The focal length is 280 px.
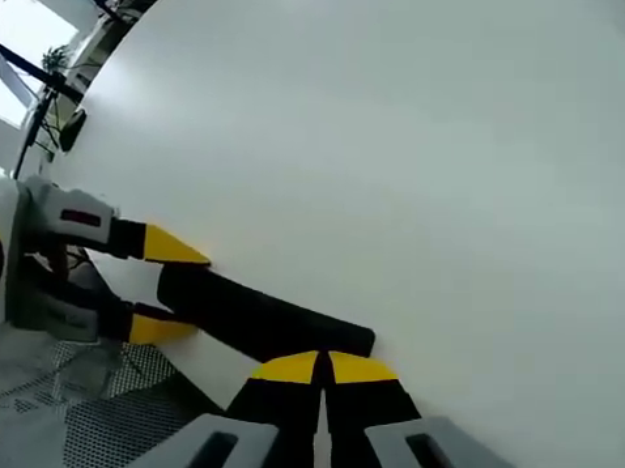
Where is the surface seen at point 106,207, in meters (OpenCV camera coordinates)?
(-0.117, -0.014, 0.125)

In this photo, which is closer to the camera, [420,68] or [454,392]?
[454,392]

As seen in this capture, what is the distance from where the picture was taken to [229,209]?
7.11 inches

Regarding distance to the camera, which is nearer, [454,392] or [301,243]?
[454,392]

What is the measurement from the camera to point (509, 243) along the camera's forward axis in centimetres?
11.4

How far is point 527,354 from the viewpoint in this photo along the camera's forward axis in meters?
0.10

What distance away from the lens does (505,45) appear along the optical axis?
0.13 m

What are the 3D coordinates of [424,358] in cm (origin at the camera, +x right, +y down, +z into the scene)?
(5.5, 6.2, 11.9)

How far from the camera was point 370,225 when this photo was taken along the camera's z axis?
0.14 m

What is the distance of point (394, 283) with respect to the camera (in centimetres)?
13.3

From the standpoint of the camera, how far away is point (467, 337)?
0.11 m

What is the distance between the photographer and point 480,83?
0.439ft

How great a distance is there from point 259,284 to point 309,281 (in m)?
0.03

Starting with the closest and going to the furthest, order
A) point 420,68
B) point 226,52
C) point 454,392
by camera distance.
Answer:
point 454,392 < point 420,68 < point 226,52

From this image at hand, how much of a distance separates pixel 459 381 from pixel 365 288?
0.07 m

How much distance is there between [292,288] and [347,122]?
0.346 ft

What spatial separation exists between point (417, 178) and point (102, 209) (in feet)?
0.58

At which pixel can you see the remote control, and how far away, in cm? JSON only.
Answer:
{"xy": [262, 319], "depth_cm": 14.8}
